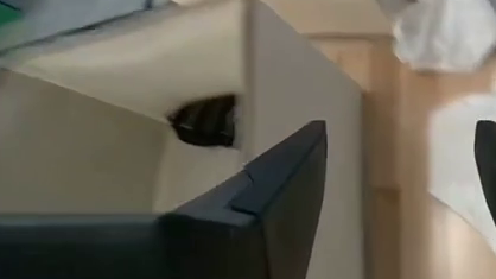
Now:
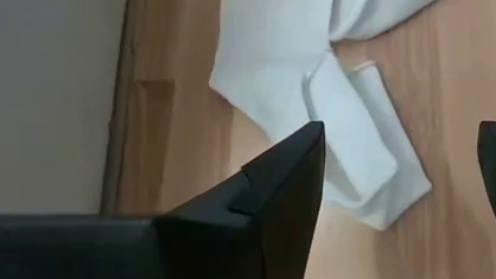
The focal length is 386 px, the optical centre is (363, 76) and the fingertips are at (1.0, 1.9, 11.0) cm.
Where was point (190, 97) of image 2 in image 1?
[413, 200]
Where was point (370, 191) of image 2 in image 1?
out of view
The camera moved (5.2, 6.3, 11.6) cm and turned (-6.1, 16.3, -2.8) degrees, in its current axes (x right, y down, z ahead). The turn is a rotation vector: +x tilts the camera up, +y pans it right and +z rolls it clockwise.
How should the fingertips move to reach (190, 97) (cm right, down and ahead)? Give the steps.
Same point in image 1: (413, 200)
Lens distortion: small
With the camera's turn undone = (413, 200) rotated by (6.1, -16.3, 2.8) degrees = (297, 156)
Shift in x = 297 − 190 = 107 px
Pixels from centre = 297 − 363 = -66 px
Depth = (focal length × move right − pixels from centre × move ahead) ÷ shift = (386 × 5.2 − (-66) × 11.6) ÷ 107 = (2007.2 − (-765.6)) ÷ 107 = 2772.8 ÷ 107 = 25.9 cm
Right of the camera = (x − centre x) × depth ÷ focal length = (190 − 363) × 25.9 ÷ 386 = -11.6 cm
Down from the camera = (y − centre y) × depth ÷ focal length = (97 − 76) × 25.9 ÷ 386 = 1.4 cm
Offset = (right, down, depth) − fingertips = (-11.6, 1.4, 25.9) − (1.0, 1.9, 11.0) = (-12.6, -0.5, 14.9) cm
Between the fingers? no
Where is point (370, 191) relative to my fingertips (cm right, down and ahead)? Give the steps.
Same point in image 1: out of view, so can't triangulate
Estimated depth ≈ 18.9 cm
Right of the camera = (x − centre x) × depth ÷ focal length = (370 − 363) × 18.9 ÷ 386 = 0.3 cm
Down from the camera = (y − centre y) × depth ÷ focal length = (191 − 76) × 18.9 ÷ 386 = 5.6 cm
Offset = (right, down, depth) − fingertips = (0.3, 5.6, 18.9) − (1.0, 1.9, 11.0) = (-0.7, 3.7, 7.9) cm
Between the fingers? no
